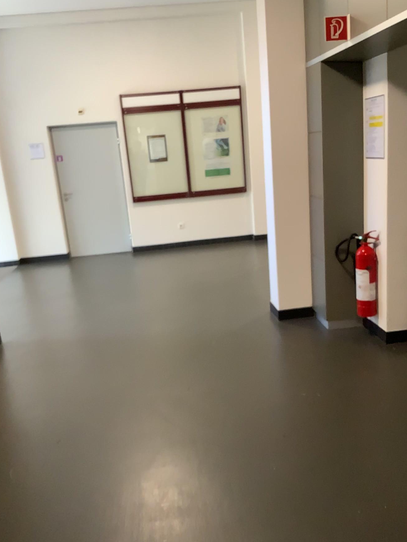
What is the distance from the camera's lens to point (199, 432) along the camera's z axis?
2.80 metres

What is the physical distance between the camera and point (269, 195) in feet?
13.8

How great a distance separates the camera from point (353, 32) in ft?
9.60

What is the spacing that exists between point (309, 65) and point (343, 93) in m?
0.33

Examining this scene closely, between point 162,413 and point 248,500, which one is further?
point 162,413

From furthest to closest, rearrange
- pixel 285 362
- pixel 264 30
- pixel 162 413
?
pixel 264 30
pixel 285 362
pixel 162 413

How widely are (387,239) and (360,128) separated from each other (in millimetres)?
883

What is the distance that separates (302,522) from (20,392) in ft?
7.07

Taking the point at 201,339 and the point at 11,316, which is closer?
the point at 201,339

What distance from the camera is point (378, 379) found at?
3.23 meters

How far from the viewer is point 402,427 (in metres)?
2.69

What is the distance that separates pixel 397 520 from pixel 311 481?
0.40m

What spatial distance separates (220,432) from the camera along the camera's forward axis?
9.13 ft

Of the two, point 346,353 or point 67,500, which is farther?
point 346,353

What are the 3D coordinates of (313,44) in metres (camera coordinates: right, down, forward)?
(0.81, -1.66, 3.64)

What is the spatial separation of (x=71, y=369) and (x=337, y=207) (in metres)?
2.42

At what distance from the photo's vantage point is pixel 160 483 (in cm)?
240

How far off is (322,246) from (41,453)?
2659mm

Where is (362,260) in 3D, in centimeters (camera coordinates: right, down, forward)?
(124, -8, 391)

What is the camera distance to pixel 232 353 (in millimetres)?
3826

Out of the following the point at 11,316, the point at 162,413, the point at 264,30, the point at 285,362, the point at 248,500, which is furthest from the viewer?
the point at 11,316

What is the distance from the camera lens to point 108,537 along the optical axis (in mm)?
2107

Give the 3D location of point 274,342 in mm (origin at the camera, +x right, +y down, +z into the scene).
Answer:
(565, 567, 3991)
